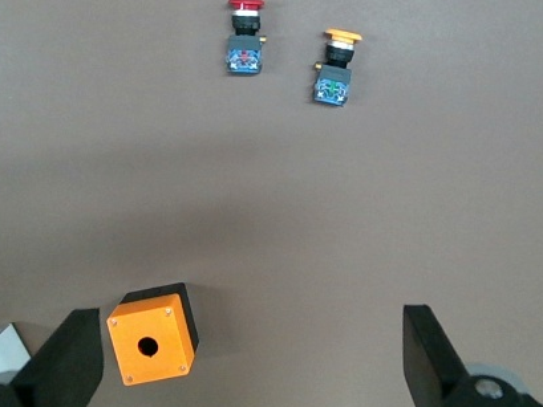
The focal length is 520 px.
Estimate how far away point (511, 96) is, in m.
0.56
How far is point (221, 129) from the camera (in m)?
0.57
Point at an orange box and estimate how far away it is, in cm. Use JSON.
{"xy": [152, 325], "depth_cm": 53.2}
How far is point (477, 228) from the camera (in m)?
0.58
